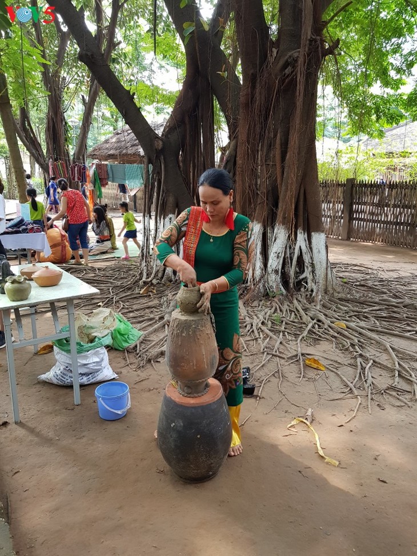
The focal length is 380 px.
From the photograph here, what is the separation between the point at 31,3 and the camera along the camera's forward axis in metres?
8.43

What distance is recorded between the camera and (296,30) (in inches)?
180

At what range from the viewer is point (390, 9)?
6801 mm

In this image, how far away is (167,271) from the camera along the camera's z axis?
6.02 metres

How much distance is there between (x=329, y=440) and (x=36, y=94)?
11.5m

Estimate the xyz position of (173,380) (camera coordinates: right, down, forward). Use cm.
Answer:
(-20, 60, 222)

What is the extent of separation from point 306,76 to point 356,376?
3.44 metres

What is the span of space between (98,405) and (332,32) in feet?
23.7

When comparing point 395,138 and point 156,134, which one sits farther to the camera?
point 395,138

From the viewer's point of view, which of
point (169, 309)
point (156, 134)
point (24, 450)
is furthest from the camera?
point (156, 134)

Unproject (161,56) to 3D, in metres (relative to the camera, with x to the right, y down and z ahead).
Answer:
(-1.19, -5.67, 9.69)

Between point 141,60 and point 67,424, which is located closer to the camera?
point 67,424

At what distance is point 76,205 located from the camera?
7297 millimetres

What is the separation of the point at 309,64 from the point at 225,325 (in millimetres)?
3665

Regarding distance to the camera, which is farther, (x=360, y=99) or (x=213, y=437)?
(x=360, y=99)

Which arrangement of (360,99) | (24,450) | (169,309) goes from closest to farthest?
(24,450)
(169,309)
(360,99)

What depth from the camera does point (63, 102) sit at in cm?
1224

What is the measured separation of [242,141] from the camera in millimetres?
4844

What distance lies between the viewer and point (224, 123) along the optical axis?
6773 millimetres

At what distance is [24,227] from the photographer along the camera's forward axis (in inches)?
243

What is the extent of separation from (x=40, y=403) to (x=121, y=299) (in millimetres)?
2560

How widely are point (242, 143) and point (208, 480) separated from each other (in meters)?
3.95

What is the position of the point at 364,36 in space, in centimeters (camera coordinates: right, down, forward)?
(285, -440, 690)
